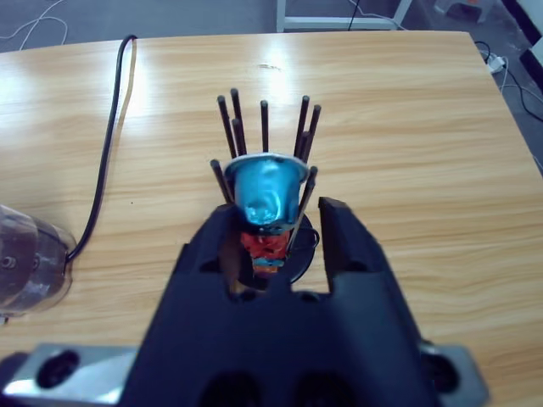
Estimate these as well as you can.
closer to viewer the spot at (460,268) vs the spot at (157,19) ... spot at (460,268)
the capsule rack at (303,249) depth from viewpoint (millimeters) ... 289
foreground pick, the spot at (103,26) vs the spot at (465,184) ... spot at (465,184)
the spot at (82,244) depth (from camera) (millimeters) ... 283
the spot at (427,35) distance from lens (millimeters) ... 440
